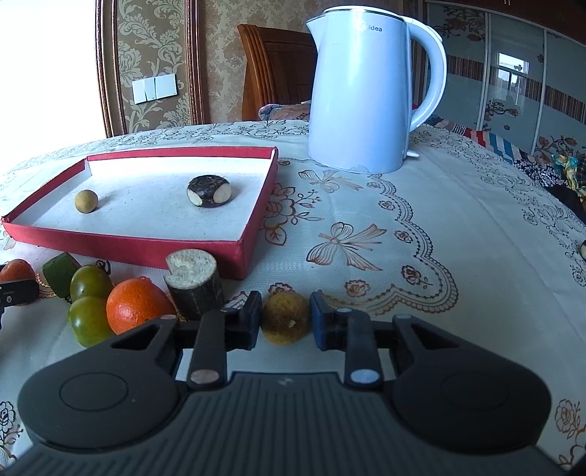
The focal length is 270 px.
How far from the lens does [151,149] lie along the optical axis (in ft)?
1.108

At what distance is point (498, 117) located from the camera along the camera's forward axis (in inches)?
90.60

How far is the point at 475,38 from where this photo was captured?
198.6cm

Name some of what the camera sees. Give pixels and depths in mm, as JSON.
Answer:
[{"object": "small yellow-brown fruit", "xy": [286, 318], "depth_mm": 121}, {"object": "pale blue kettle", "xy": [361, 91], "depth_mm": 306}, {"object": "tabletop", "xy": [421, 220], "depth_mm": 253}]

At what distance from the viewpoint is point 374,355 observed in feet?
0.213

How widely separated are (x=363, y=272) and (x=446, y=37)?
3.719m

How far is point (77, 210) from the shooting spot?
0.896 ft

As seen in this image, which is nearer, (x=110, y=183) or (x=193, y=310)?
(x=193, y=310)

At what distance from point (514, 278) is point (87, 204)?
1.483ft

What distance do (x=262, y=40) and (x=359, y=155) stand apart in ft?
3.428

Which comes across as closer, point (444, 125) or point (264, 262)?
point (264, 262)

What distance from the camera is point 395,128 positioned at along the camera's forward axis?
1.087 ft

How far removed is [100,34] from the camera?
573 millimetres

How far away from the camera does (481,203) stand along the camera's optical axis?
0.951ft

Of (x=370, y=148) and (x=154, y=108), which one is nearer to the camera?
(x=370, y=148)

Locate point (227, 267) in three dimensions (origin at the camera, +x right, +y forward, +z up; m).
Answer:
(-0.039, 0.183, -0.025)

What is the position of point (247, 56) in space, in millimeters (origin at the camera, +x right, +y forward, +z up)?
(-165, 1023, 777)

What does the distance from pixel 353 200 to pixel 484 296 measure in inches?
6.51
